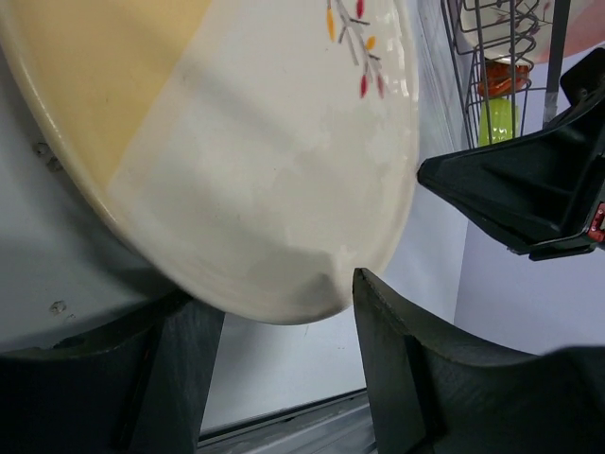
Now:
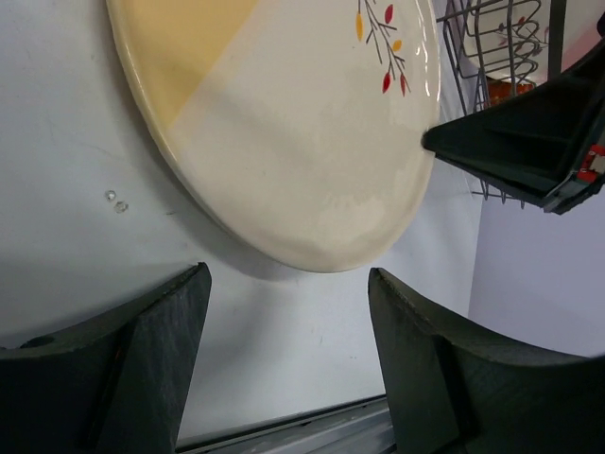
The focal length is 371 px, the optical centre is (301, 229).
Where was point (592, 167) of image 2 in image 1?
moved
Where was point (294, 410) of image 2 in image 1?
[276, 405]
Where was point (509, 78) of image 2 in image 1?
[504, 59]
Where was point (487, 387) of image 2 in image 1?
on the gripper
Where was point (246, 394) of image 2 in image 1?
[221, 391]
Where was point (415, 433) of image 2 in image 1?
on the gripper
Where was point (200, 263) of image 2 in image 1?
moved
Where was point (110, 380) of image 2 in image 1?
on the gripper
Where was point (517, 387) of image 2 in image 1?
on the gripper
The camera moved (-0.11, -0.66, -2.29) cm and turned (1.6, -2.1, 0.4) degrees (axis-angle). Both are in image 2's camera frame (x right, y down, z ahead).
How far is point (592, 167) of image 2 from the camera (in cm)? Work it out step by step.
Same point in image 1: it moved, so can't triangulate
Depth by eye ≈ 18.8 cm
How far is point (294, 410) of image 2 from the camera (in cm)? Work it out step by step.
Same point in image 1: (276, 405)
Lens distortion: small
Corrected for the turn = (276, 405) rotated by (-1.6, 2.1, -0.4) degrees = (291, 418)
Disparity in y = 418 − 410 = 8 px, too small to triangulate
Depth by eye ≈ 22.0 cm
